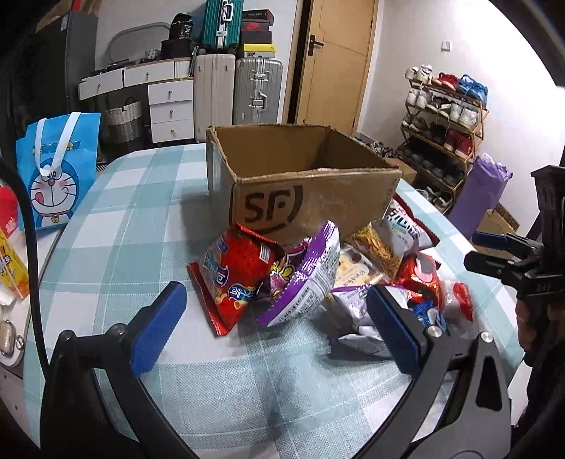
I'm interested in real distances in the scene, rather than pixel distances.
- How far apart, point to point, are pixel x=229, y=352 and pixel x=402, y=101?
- 297.2 cm
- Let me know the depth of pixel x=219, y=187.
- 28.5 cm
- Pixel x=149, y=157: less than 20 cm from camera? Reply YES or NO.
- NO
